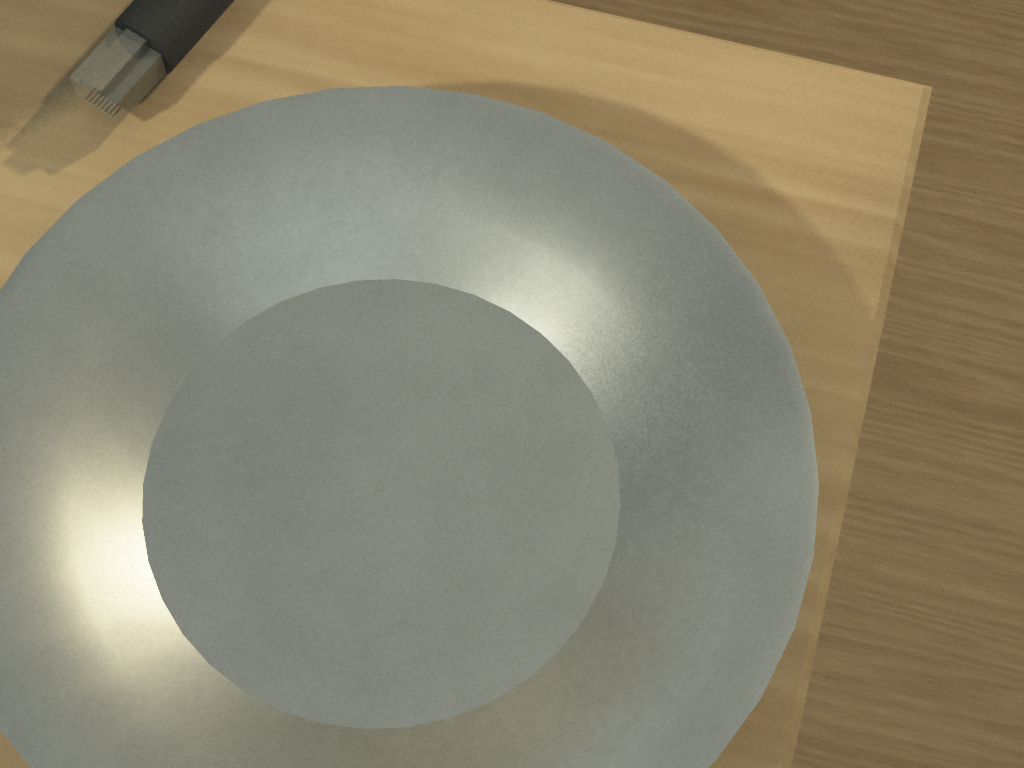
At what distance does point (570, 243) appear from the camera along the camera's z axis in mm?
383

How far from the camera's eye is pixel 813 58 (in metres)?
1.32

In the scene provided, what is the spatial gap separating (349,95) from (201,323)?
5.3cm

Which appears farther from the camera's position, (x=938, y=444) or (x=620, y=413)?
(x=938, y=444)

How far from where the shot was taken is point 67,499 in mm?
363

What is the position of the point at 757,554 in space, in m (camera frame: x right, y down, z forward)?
(0.043, 0.030, 0.354)

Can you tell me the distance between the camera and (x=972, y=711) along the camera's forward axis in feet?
3.77

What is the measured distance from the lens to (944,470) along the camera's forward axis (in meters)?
1.21

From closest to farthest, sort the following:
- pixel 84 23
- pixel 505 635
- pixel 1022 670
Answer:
pixel 505 635
pixel 84 23
pixel 1022 670

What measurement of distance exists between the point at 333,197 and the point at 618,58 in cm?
7.0

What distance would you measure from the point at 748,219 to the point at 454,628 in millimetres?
103

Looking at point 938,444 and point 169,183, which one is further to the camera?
point 938,444

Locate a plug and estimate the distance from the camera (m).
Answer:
[142, 51], 0.399 m

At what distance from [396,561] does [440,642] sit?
0.02 meters

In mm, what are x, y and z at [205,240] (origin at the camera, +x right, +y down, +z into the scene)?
(-59, -27, 382)

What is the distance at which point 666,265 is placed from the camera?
0.38m

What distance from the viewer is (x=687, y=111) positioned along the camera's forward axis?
0.41m

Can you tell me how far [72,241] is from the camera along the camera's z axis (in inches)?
14.75
